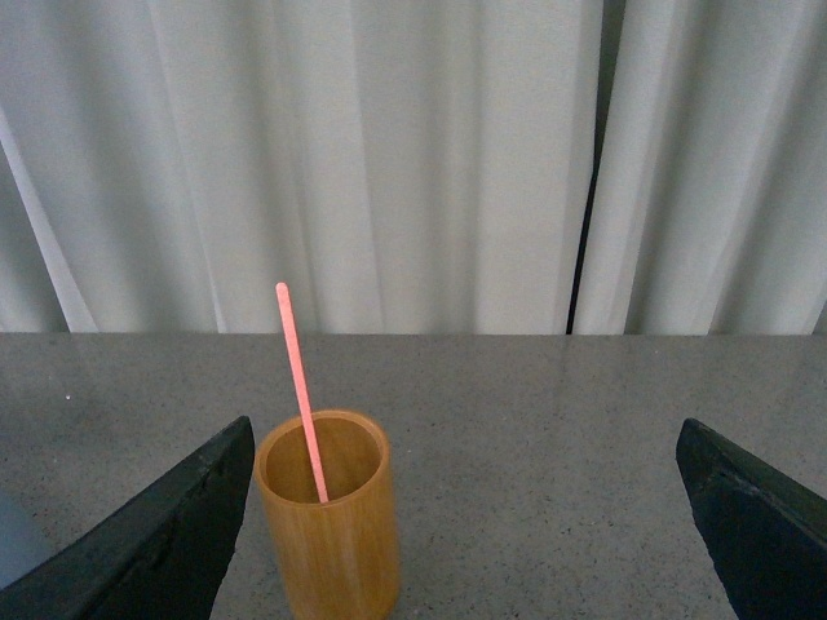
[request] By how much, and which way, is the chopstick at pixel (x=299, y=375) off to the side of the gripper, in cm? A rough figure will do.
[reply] It's 8 centimeters to the left.
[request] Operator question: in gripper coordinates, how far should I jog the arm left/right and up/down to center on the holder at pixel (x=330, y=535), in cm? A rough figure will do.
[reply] Shift 5 centimeters to the left and 17 centimeters down.
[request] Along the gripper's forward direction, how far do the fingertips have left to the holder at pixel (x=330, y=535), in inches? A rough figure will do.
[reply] It's 4 inches.
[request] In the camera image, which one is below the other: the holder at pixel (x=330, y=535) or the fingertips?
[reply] The holder at pixel (x=330, y=535) appears below the fingertips in the camera image.
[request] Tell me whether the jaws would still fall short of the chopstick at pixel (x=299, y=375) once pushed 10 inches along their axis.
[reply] no
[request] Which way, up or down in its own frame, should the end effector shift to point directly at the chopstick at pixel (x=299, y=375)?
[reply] It's down in the gripper's frame.
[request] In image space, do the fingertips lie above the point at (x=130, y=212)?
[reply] No.
